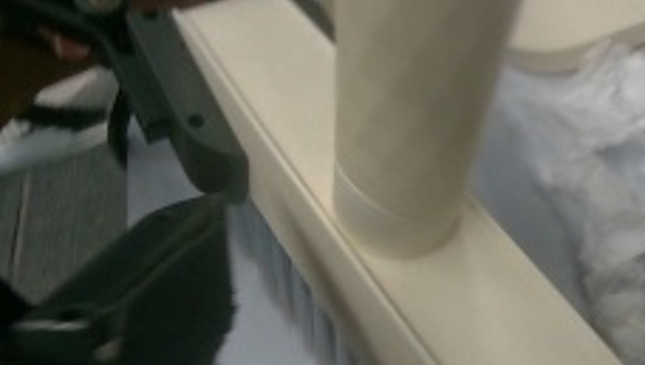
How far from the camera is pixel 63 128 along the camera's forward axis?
1.44m

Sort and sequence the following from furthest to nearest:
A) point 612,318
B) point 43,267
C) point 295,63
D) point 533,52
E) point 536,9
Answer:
point 43,267, point 536,9, point 533,52, point 612,318, point 295,63

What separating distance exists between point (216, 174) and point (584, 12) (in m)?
0.24

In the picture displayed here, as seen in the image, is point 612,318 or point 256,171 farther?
point 612,318

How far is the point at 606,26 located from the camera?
28.6cm

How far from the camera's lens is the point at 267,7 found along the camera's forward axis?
0.15 metres

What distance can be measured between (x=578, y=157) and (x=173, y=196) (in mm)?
202

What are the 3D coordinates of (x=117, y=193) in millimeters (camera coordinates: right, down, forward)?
(-400, 23, 1296)

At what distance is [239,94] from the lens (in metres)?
0.13

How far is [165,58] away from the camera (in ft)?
0.45

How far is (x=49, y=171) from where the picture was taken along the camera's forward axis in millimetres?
1403

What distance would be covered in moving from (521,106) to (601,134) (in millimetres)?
40

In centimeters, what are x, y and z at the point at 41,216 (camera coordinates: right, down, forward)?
(-55.9, 7.0, 133.5)

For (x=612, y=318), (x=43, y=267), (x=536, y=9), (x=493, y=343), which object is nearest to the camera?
(x=493, y=343)

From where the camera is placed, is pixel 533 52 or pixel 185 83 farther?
pixel 533 52

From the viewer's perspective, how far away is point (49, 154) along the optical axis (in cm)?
143.4

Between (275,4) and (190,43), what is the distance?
22 mm

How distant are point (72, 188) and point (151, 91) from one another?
1306 mm

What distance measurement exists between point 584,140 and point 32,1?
0.21 m

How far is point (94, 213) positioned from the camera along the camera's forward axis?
1.29 m

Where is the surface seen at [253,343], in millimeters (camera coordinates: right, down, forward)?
(-28, 68, 264)

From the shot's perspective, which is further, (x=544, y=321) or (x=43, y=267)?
(x=43, y=267)

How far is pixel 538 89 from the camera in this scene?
281mm
